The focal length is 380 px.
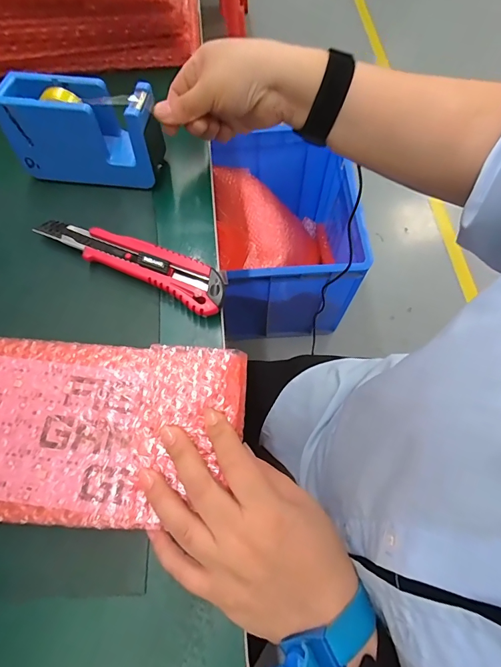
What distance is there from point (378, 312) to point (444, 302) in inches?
7.74

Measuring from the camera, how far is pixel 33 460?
0.26 m

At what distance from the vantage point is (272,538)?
0.23m

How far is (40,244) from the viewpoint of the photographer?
34.4 cm

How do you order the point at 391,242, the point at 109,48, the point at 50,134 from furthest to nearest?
the point at 391,242 > the point at 109,48 > the point at 50,134

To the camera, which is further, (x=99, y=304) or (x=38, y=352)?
(x=99, y=304)

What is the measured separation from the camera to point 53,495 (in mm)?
251

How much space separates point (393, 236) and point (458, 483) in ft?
3.73

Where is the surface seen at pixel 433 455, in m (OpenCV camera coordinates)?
(0.089, 0.059, 0.191)

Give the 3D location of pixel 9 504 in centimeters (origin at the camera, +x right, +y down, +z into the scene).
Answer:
(-15.6, 11.0, 25.0)

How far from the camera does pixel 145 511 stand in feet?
0.81

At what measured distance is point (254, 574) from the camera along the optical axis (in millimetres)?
224

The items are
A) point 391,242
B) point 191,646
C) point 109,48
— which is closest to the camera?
point 191,646

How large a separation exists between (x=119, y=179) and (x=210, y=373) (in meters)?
0.21

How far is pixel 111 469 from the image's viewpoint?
258 millimetres

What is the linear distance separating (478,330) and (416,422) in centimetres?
5.9

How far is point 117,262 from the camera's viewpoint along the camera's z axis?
1.039ft

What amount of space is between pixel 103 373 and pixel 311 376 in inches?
12.34

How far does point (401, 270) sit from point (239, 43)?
3.334 feet

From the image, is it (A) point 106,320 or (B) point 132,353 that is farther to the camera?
(A) point 106,320

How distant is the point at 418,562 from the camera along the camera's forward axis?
18.3cm

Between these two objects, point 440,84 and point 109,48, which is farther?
point 109,48

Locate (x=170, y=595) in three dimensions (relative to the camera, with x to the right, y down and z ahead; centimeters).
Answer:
(-5.1, 16.4, 24.9)
